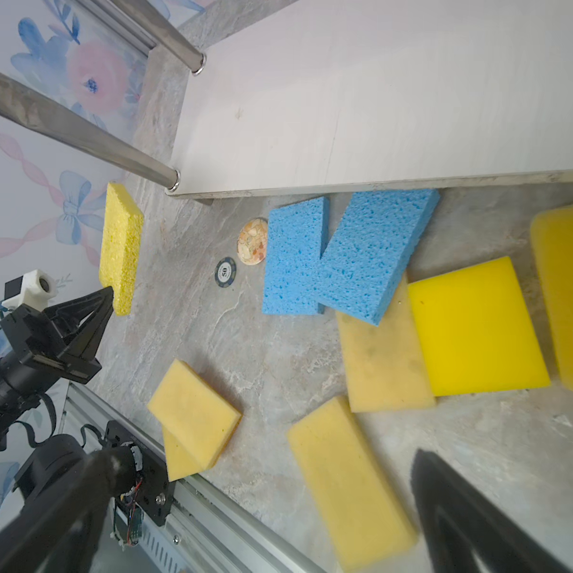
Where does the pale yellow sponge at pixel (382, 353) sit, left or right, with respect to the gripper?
right
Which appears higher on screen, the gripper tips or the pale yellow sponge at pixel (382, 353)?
the pale yellow sponge at pixel (382, 353)
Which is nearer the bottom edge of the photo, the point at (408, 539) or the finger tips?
the point at (408, 539)
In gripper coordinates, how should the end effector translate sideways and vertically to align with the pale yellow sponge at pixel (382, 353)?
right: 10.7cm, down: 8.4cm
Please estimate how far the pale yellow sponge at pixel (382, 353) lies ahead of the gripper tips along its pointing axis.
15.9cm
